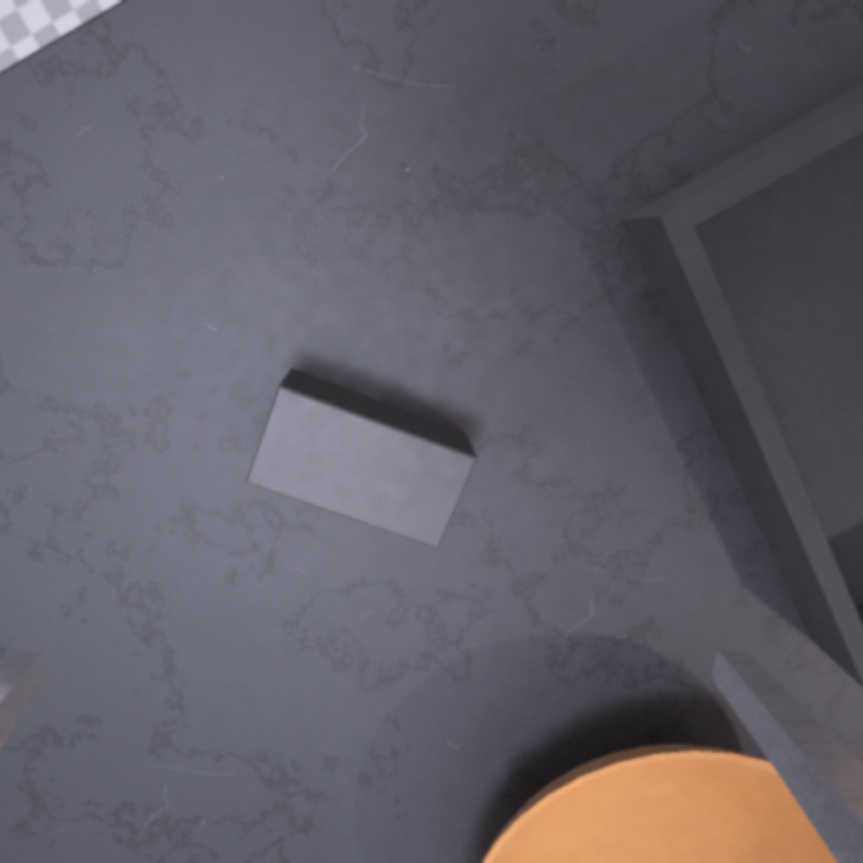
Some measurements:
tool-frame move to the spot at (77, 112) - 103 mm left, then 105 mm up, then 155 mm forward
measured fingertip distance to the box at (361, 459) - 119 mm
